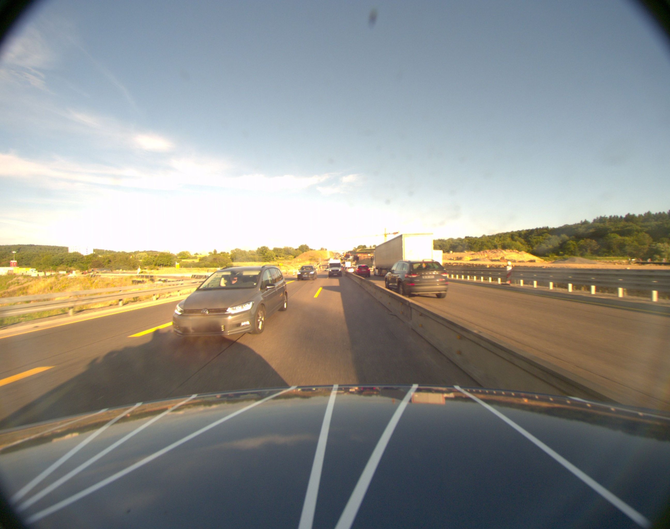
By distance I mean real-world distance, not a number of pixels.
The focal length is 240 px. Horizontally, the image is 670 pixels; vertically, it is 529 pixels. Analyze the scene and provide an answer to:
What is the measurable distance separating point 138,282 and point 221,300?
5646 cm

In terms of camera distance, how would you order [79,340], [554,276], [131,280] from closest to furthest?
[79,340], [554,276], [131,280]

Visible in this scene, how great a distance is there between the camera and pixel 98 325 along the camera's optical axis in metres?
7.66

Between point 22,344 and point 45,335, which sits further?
point 45,335

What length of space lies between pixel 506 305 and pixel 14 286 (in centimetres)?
11573

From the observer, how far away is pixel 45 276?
72.7 meters

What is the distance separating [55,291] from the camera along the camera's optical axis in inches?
2298

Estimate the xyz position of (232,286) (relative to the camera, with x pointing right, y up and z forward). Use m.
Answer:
(-3.00, -0.57, 6.82)

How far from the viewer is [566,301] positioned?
8.95m

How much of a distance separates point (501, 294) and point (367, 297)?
641cm

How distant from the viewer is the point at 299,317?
7662 millimetres

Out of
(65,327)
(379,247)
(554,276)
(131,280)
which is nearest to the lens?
(65,327)

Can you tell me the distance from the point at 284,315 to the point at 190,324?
357cm

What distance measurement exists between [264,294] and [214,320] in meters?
1.52

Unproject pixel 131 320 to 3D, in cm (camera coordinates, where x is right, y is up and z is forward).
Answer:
(-729, -190, 837)

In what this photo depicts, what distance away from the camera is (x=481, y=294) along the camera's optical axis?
11346mm

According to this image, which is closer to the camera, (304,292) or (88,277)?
(304,292)

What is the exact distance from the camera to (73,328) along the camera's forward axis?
24.1 feet

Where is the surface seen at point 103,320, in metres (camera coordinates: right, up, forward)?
(-8.33, -1.92, 8.42)

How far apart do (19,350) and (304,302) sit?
7919mm

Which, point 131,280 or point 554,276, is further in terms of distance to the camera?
point 131,280

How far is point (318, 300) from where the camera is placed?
11.2 metres

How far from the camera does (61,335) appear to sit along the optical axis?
6.72 metres
